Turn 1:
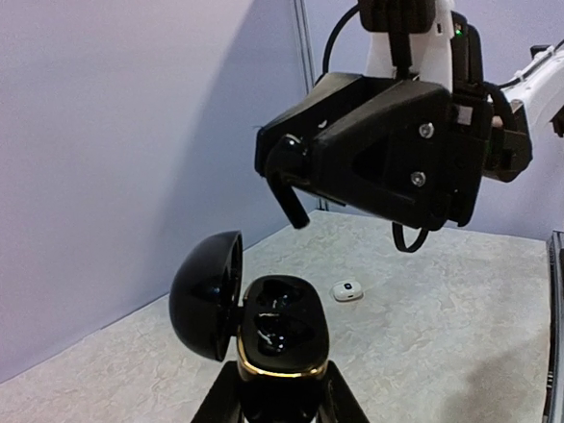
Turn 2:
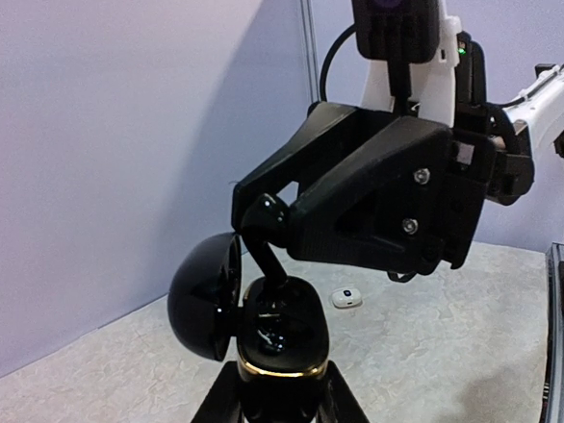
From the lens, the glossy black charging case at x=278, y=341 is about 7.2 cm away.
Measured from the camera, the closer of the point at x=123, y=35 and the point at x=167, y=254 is the point at x=123, y=35.
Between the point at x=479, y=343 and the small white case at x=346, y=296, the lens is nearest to the point at x=479, y=343.
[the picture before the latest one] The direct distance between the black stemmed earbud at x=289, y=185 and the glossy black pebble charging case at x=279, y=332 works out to 4.8 cm.
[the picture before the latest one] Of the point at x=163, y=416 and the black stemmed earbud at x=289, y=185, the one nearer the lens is the black stemmed earbud at x=289, y=185.
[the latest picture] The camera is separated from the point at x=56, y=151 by 47.4 cm.
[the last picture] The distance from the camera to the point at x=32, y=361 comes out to 45.6 cm.
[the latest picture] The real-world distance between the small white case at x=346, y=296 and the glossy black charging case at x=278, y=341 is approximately 53.3 cm.
